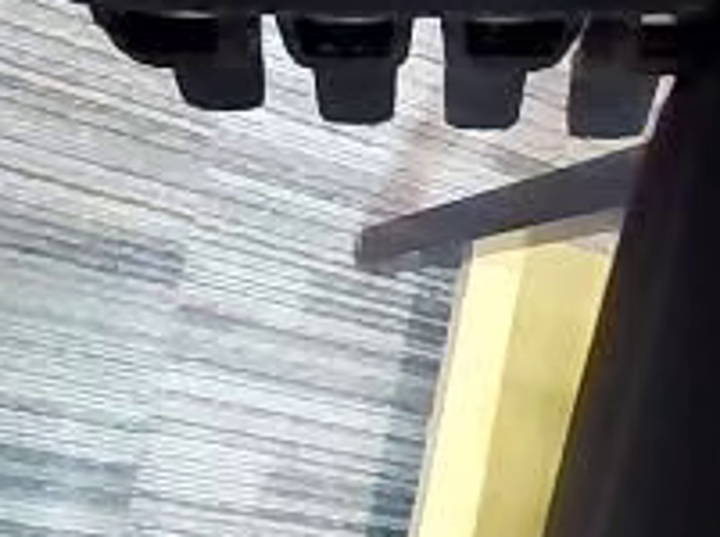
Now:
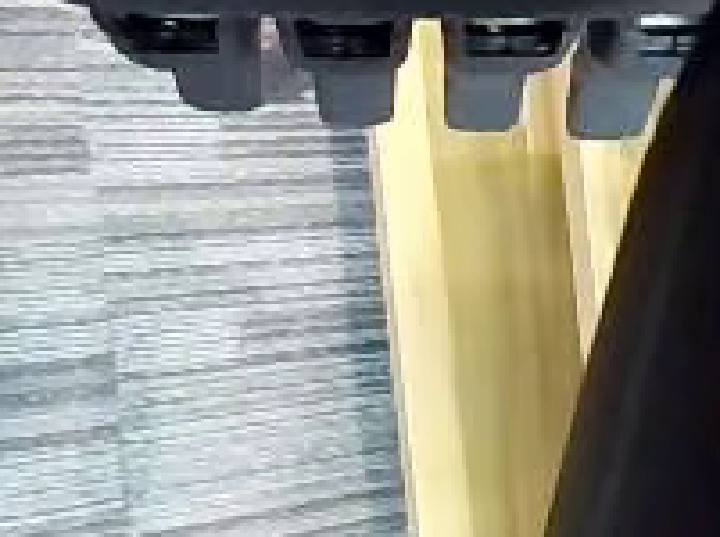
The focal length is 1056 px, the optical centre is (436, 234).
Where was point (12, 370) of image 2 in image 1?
[38, 455]
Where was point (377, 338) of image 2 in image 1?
[396, 528]
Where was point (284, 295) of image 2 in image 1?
[320, 458]
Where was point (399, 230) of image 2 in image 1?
[449, 437]
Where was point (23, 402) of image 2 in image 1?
[36, 489]
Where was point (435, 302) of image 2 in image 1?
[462, 518]
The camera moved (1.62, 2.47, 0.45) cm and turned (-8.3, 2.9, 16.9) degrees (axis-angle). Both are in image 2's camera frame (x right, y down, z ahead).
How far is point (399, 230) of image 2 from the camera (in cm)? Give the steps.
Match in image 1: (449, 437)
Lens distortion: small
Without the rotation = (449, 437) rotated by (8.3, -2.9, -16.9) degrees = (432, 279)
Disparity in y = 279 - 230 = 49 px
Pixels from centre = 279 - 234 = 45 px
Depth = (focal length * move down - pixels from centre * move ahead) / disparity = (1056 * 2.47 - 45 * 0.45) / 49 = (2608.32 - 20.25) / 49 = 2588.07 / 49 = 52.8 cm
